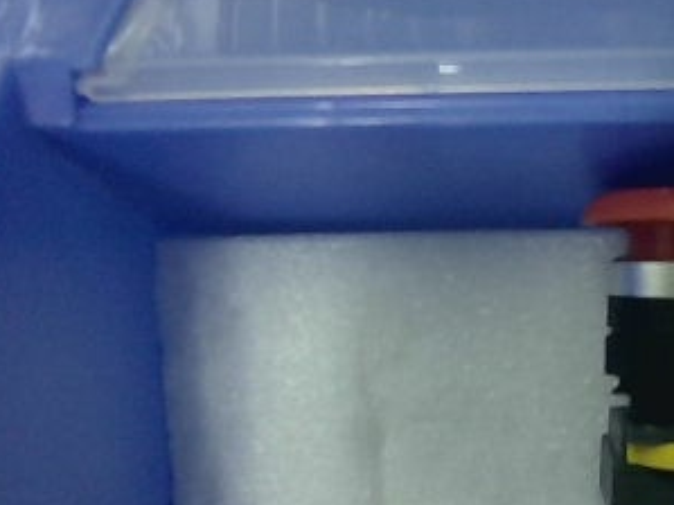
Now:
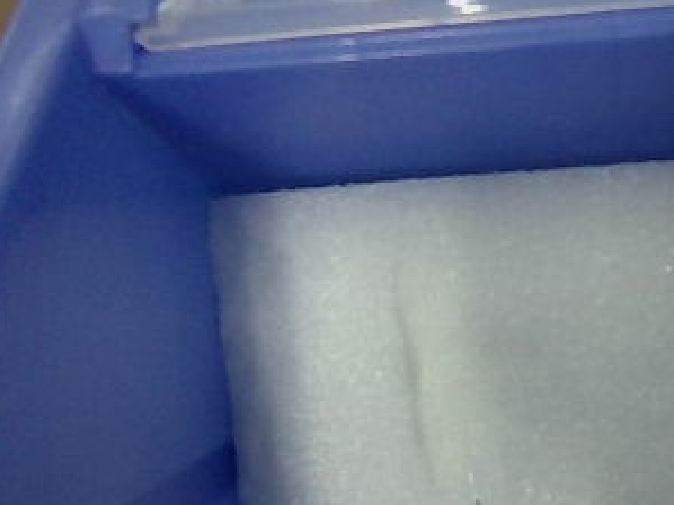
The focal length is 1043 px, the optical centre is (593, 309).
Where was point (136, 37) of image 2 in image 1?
[78, 87]
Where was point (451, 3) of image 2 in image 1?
[438, 70]
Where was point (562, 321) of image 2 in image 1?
[542, 398]
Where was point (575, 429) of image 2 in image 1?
out of view
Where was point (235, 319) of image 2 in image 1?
[181, 377]
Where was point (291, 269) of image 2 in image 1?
[246, 326]
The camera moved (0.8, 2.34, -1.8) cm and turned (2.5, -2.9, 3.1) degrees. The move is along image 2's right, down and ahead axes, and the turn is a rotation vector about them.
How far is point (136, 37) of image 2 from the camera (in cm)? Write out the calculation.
Same point in image 1: (78, 87)
Lens distortion: small
Without the rotation = (78, 87) rotated by (-2.5, 2.9, -3.1) degrees = (136, 165)
Parallax in y = 165 - 37 = 128 px
Pixels from centre = 165 - 309 = -144 px
Depth = (focal length · move down - pixels from centre · move ahead) / parallax = (1043 · 2.34 - (-144) · (-1.8)) / 128 = (2440.62 - 259.2) / 128 = 2181.42 / 128 = 17.0 cm
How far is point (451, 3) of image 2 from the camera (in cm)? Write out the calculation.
Same point in image 1: (438, 70)
Lens distortion: small
Without the rotation = (438, 70) rotated by (-2.5, 2.9, -3.1) degrees = (481, 126)
Parallax in y = 126 - 3 = 123 px
Pixels from centre = 126 - 309 = -183 px
Depth = (focal length · move down - pixels from centre · move ahead) / parallax = (1043 · 2.34 - (-183) · (-1.8)) / 123 = (2440.62 - 329.4) / 123 = 2111.22 / 123 = 17.2 cm
